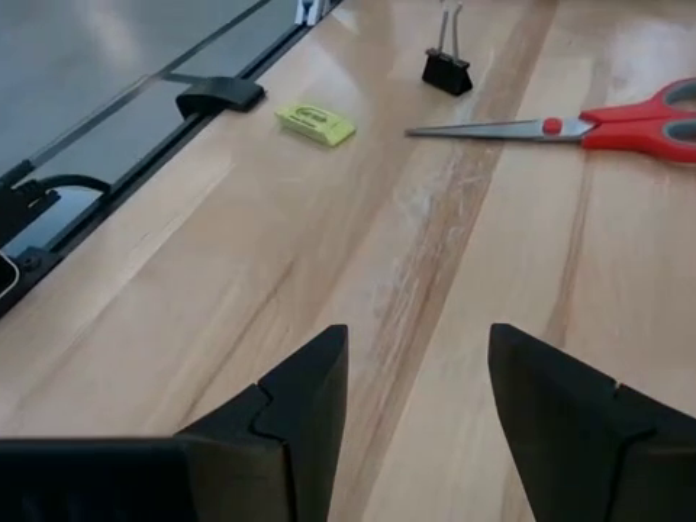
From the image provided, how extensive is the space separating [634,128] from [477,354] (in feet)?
0.51

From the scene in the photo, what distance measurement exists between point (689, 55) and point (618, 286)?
0.21 m

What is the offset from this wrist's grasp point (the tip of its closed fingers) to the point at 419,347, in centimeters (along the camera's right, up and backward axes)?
(1.2, -1.4, -6.9)

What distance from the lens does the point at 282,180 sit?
0.26m

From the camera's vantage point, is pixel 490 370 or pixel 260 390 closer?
pixel 260 390

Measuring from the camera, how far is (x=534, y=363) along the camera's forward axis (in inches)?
3.17

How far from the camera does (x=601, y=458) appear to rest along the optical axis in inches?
2.38

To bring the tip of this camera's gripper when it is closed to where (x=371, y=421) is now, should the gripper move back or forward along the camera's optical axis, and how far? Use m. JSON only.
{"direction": "forward", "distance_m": 0.053}

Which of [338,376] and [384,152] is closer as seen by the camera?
[338,376]

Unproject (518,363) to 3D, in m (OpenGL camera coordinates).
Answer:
(0.032, -0.019, -0.086)

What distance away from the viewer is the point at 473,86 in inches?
11.79

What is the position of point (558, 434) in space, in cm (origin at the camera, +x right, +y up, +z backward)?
(3.3, -2.7, -7.2)

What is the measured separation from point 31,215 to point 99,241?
3.1 centimetres

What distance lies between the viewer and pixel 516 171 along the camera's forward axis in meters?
0.24

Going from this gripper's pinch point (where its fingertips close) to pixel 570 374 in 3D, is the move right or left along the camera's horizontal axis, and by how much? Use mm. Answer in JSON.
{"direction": "right", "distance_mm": 20}

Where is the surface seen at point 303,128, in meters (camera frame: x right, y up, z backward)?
(-0.026, 0.080, -0.282)

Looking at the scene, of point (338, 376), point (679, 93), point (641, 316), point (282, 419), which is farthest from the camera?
point (679, 93)

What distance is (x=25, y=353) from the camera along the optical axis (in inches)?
7.95

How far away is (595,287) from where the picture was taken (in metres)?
0.18

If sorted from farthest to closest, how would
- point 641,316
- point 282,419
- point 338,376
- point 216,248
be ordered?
point 216,248
point 641,316
point 338,376
point 282,419

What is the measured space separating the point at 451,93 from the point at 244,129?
5.28 inches

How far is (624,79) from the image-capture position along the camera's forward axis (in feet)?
0.93

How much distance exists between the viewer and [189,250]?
231 millimetres

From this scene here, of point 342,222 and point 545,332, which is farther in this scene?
point 342,222

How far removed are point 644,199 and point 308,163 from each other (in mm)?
174

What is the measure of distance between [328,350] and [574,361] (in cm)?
4.5

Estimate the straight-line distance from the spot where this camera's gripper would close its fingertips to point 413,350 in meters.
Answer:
0.07
